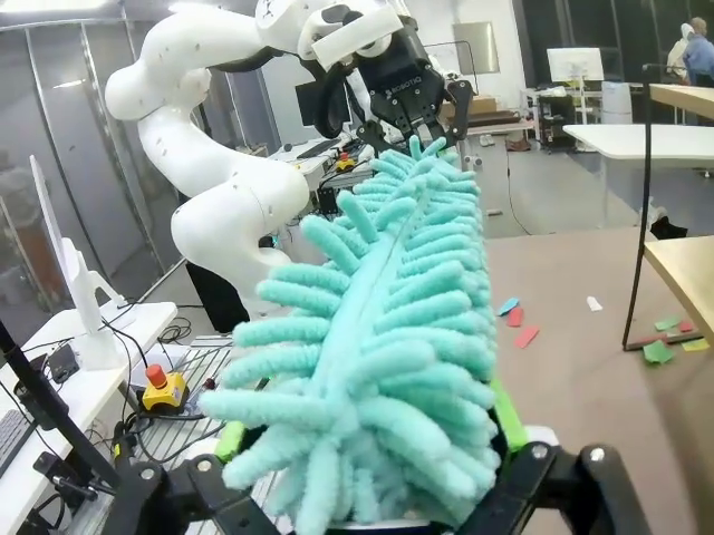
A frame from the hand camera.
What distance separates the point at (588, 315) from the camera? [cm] 54cm
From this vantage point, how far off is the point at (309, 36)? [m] 0.34m
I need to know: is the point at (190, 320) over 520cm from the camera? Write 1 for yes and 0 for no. 0
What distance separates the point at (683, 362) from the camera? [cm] 40cm
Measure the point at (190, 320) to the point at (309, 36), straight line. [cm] 255cm
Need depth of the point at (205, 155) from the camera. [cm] 61cm
